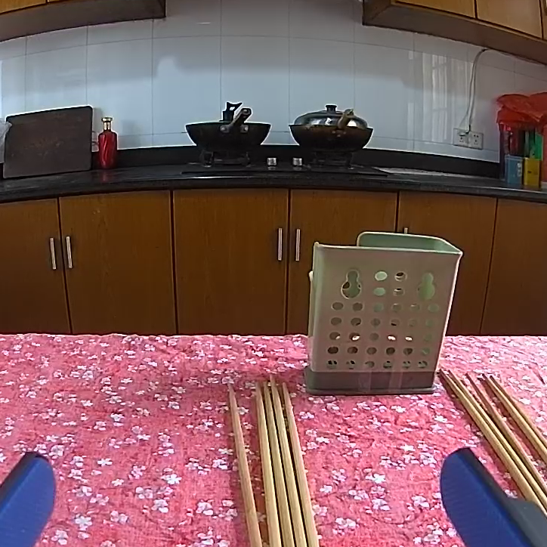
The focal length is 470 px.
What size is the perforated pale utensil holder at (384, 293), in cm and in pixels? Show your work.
Physical size ≈ 15.1 cm
Edge pixels: (378, 391), (388, 233)
Apparent size = sqrt((388 - 378)^2 + (391 - 233)^2) = 158 px
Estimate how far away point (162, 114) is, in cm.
182.2
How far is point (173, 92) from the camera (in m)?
1.793
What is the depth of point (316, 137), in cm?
159.1
